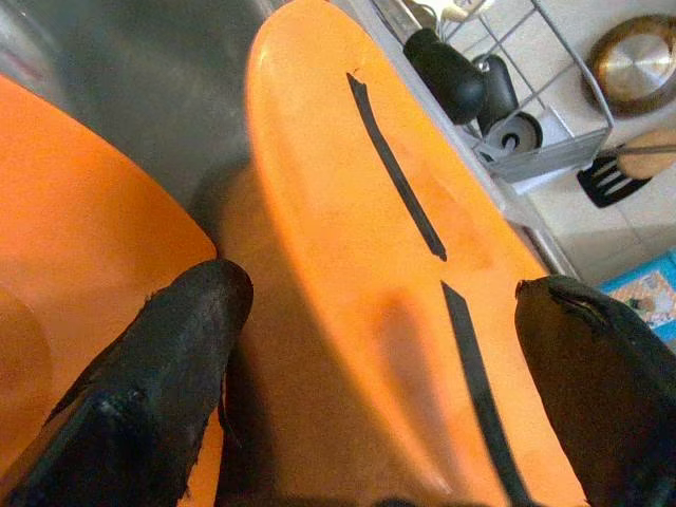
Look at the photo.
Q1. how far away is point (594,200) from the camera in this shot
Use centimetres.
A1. 67.4 cm.

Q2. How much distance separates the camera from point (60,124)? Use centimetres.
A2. 17.2 cm.

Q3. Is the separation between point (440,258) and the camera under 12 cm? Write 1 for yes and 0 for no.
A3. 0

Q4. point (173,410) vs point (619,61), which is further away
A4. Point (619,61).

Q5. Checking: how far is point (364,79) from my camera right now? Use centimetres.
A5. 19.9 cm.

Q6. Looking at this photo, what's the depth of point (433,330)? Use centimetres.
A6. 12.7 cm.

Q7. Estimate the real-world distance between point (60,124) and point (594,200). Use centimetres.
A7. 72.1 cm.

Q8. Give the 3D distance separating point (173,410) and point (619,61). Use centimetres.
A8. 78.4 cm.

